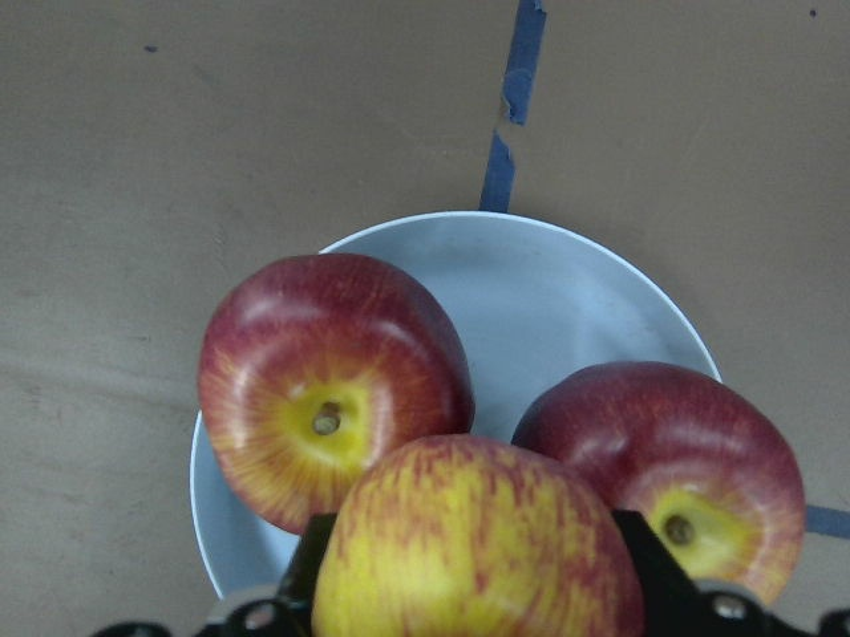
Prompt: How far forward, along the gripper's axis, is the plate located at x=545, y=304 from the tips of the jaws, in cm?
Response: 5.8

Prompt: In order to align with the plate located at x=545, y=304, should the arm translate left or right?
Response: right

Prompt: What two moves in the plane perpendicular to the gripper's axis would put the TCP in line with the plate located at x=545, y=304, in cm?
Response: 2.8 right, 5.9 up

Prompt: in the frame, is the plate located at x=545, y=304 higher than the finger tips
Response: yes

